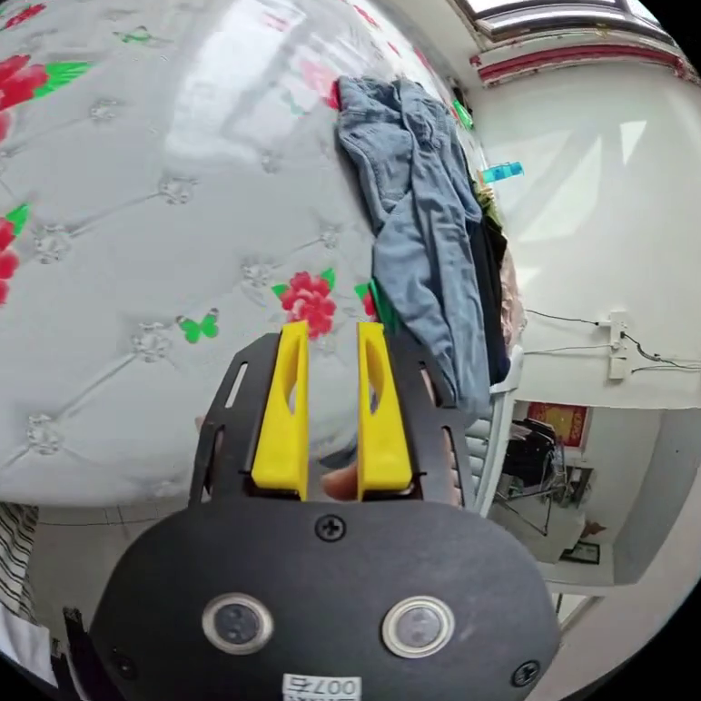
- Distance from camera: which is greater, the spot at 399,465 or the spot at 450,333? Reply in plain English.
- Farther: the spot at 450,333
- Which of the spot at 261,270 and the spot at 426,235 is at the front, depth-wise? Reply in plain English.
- That's the spot at 261,270.
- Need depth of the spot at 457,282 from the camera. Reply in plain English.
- Roughly 14.4 inches.
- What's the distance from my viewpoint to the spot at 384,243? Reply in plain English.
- Approximately 14.4 inches.
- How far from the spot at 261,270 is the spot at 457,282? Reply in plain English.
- The distance is about 11.2 inches.
